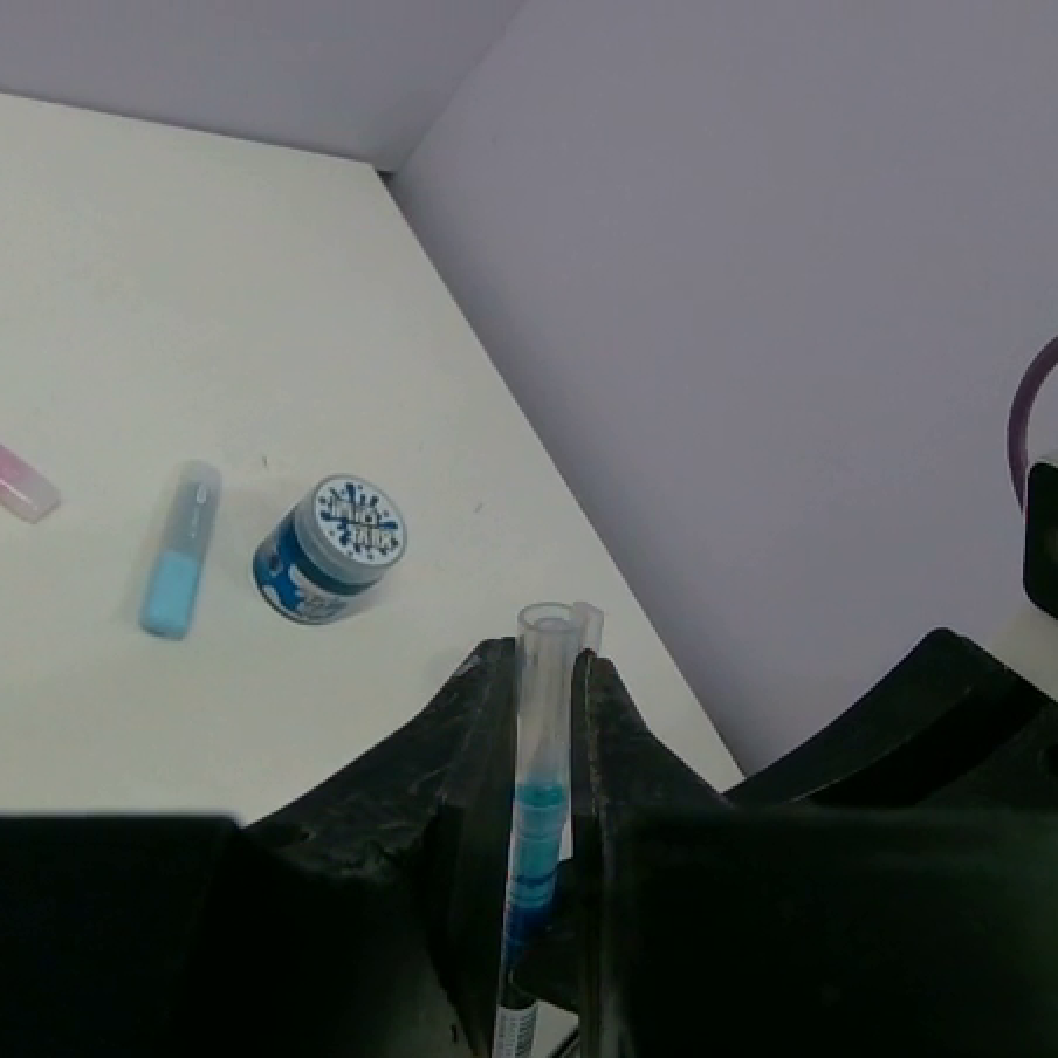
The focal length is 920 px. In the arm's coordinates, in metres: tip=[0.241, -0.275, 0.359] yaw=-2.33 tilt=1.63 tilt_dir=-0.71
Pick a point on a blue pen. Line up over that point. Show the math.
Blue pen: at (167, 614)
Where the gripper would land: (543, 673)
Gap right in the image ≈ 0.005 m, ignoring height (the point only appears left of the landing spot because of the viewpoint)
Gap up in the image ≈ 0.220 m
Image right, in the arm's axes = (cos(yaw), sin(yaw)) = (cos(-2.33), sin(-2.33)) = (-0.688, -0.725)
Image up, in the arm's axes = (-sin(yaw), cos(yaw)) = (0.725, -0.688)
Move = gap right × image right + gap up × image up = 0.005 × (-0.688, -0.725) + 0.220 × (0.725, -0.688) = (0.156, -0.155) m
New position = tip + move = (0.241, -0.275) + (0.156, -0.155) = (0.397, -0.430) m
Distance to move = √(0.156² + (-0.155)²) = 0.220 m
Lined up before moving (within 0.02 m)? 0.220 ≥ 0.02, so no
